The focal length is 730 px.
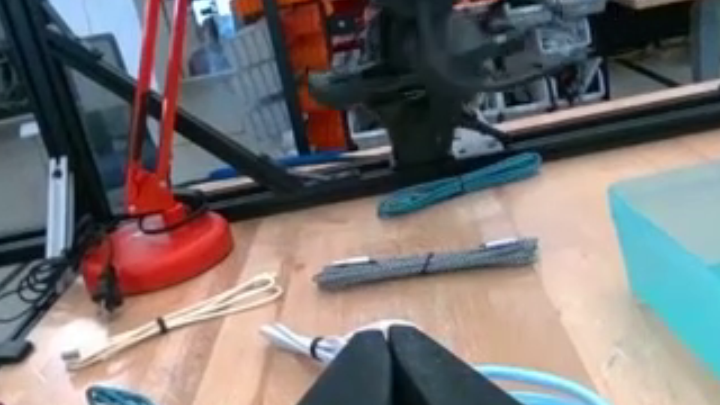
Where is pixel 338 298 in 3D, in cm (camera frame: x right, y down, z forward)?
(-1.7, 7.3, 55.2)

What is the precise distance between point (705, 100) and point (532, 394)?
540mm

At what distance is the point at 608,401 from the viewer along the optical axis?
0.376 meters

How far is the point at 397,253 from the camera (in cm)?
61.0

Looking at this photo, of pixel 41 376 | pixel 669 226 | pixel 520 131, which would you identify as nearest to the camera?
pixel 669 226

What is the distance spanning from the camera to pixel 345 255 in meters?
0.632

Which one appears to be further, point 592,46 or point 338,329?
point 592,46

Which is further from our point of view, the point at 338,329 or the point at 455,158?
the point at 455,158

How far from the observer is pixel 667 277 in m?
0.403

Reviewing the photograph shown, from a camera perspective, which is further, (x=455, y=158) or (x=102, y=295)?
(x=455, y=158)

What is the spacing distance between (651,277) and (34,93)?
23.57 inches

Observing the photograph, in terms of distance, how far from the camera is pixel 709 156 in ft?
2.229

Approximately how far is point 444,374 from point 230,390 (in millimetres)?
392

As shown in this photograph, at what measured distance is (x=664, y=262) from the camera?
0.399 meters

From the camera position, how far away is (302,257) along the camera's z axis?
645mm

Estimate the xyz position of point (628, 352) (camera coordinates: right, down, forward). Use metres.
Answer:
(0.149, 0.084, 0.413)

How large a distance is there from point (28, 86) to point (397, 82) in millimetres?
385

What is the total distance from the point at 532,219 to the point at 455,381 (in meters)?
0.551

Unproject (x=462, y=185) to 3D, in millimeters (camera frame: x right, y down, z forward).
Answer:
(98, -16, 715)

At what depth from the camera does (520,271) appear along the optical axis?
53.3cm

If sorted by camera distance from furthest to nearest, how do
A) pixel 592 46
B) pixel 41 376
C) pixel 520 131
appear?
pixel 592 46 → pixel 520 131 → pixel 41 376

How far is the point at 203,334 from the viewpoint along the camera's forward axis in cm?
53.9

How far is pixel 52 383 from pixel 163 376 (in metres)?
0.092
